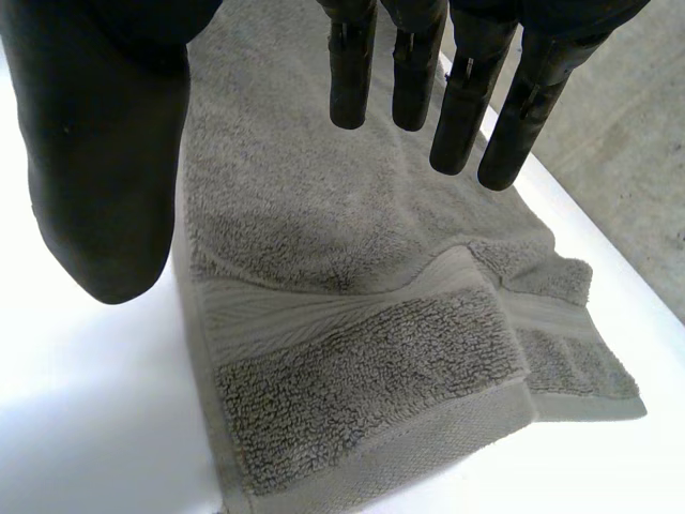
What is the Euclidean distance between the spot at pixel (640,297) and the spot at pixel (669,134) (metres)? 0.247 m
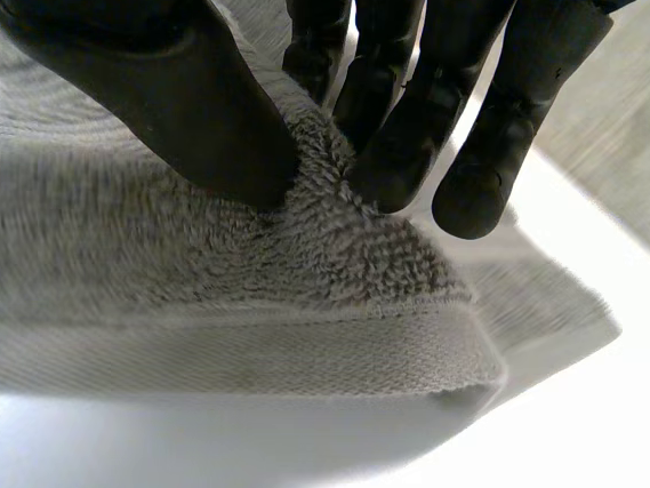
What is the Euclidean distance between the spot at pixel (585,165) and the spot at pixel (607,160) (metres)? 0.027 m
